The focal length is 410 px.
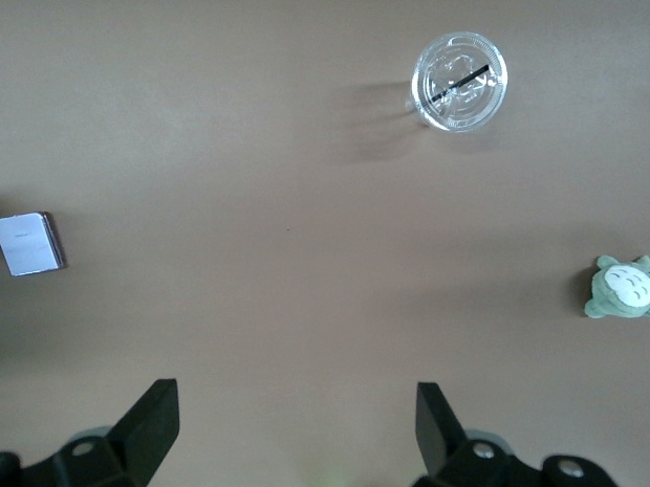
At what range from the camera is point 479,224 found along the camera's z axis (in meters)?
0.588

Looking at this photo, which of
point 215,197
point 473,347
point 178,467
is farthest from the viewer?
point 178,467

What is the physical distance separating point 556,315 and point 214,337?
527 millimetres

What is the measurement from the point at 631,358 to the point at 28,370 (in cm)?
95.5

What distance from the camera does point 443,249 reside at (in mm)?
596

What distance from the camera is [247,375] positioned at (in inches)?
25.27

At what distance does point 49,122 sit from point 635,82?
81.0 centimetres

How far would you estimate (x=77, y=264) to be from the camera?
60.7 cm

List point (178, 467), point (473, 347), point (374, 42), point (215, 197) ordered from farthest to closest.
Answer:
point (178, 467) > point (473, 347) > point (215, 197) > point (374, 42)

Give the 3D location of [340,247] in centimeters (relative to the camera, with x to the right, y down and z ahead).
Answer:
(2.2, 0.6, 59.7)

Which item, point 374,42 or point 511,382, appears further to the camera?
point 511,382

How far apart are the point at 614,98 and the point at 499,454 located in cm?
62.3

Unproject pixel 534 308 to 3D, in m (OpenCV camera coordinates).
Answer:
(0.319, 0.099, 0.613)

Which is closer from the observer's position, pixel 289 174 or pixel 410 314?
pixel 289 174

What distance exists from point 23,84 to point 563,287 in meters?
0.826

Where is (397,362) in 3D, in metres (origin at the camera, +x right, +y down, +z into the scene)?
(0.114, 0.188, 0.635)

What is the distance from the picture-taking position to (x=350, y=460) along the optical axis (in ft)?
2.207

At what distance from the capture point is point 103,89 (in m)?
0.556

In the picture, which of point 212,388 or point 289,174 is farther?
point 212,388

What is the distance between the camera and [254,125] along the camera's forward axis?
56.3 cm

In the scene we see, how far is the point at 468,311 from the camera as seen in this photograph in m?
0.616

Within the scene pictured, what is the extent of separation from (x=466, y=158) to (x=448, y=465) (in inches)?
20.76

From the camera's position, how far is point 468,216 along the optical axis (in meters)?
0.585
